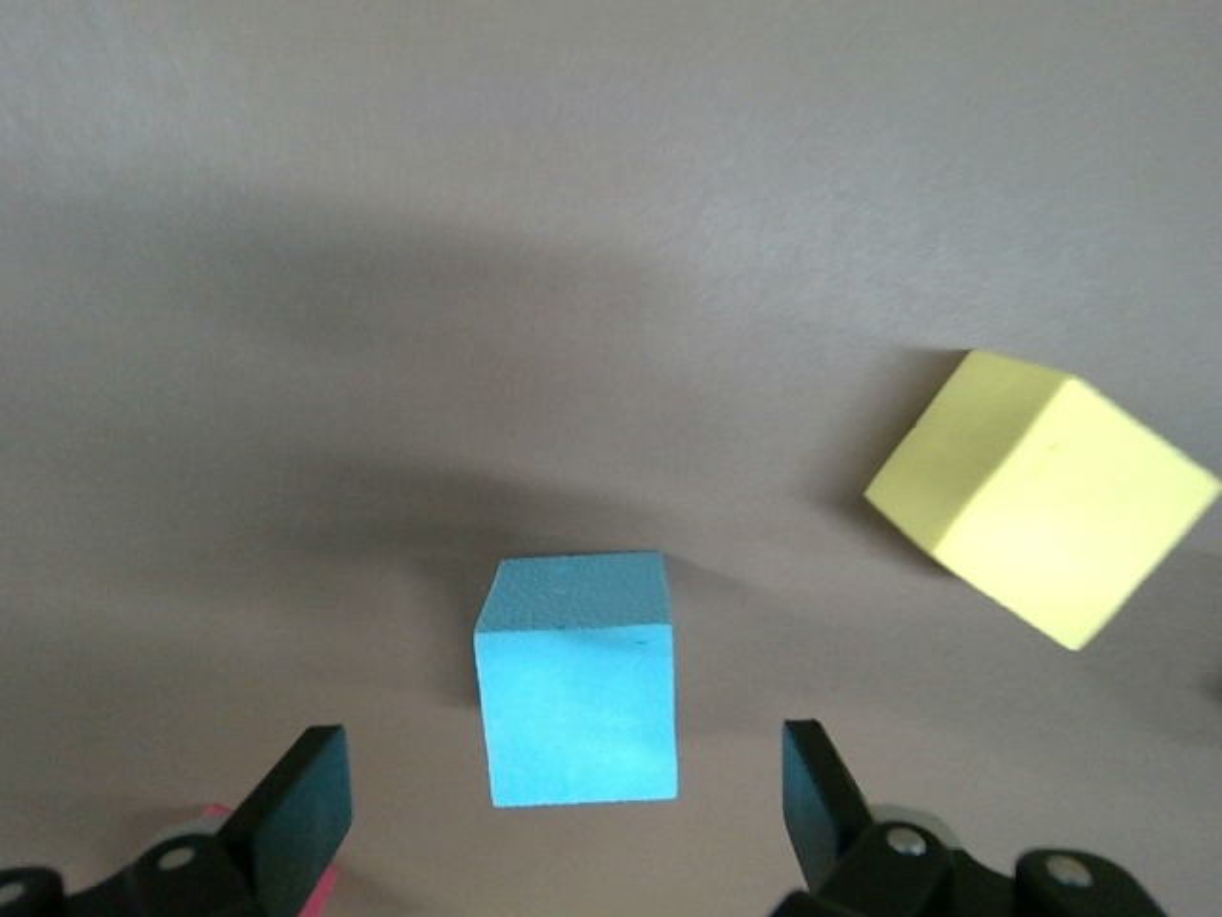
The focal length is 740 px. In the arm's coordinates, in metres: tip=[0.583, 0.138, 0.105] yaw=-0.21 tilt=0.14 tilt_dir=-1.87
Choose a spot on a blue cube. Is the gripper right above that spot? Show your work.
Blue cube: pixel (577, 681)
Spot straight below the gripper: (580, 606)
Gap right in the image ≈ 0.000 m
Gap up in the image ≈ -0.018 m
Image right, in the arm's axes = (cos(yaw), sin(yaw)) = (cos(-0.21), sin(-0.21)) = (0.978, -0.208)
Image up, in the arm's axes = (-sin(yaw), cos(yaw)) = (0.208, 0.978)
Move = gap right × image right + gap up × image up = 0.000 × (0.978, -0.208) + (-0.018) × (0.208, 0.978) = (-0.004, -0.018) m
New position = tip + move = (0.583, 0.138) + (-0.004, -0.018) = (0.579, 0.120) m
Length of the move = √((-0.004)² + (-0.018)²) = 0.018 m
Lined up (within 0.02 m)? 0.018 < 0.02, so yes
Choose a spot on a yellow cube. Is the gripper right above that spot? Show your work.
Yellow cube: pixel (1039, 493)
Spot straight below the gripper: (580, 606)
Gap right in the image ≈ 0.129 m
Gap up in the image ≈ 0.038 m
Image right, in the arm's axes = (cos(yaw), sin(yaw)) = (cos(-0.21), sin(-0.21)) = (0.978, -0.208)
Image up, in the arm's axes = (-sin(yaw), cos(yaw)) = (0.208, 0.978)
Move = gap right × image right + gap up × image up = 0.129 × (0.978, -0.208) + 0.038 × (0.208, 0.978) = (0.134, 0.010) m
New position = tip + move = (0.583, 0.138) + (0.134, 0.010) = (0.717, 0.148) m
Length of the move = √(0.134² + 0.010²) = 0.134 m
Lined up (within 0.02 m)? 0.134 ≥ 0.02, so no
